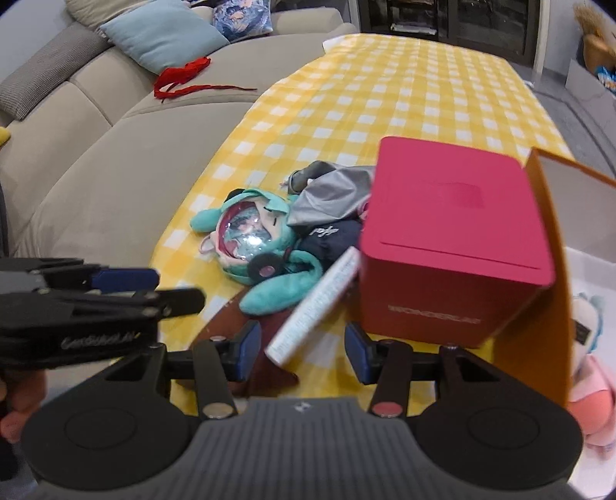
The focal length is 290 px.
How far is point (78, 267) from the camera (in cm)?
15.2
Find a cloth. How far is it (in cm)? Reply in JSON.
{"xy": [334, 195], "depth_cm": 29.5}
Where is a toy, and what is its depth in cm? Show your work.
Pixel: (251, 238)
Edge pixels: (224, 272), (292, 229)
Size in the image = √((292 - 224)² + (272 - 229)²) = 80 px
Actual size ≈ 8.1 cm
Depth = focal length × actual size / size in the image = 290 × 8.1 / 80 = 29.4 cm
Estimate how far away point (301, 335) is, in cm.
18.5
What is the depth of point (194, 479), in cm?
3.3
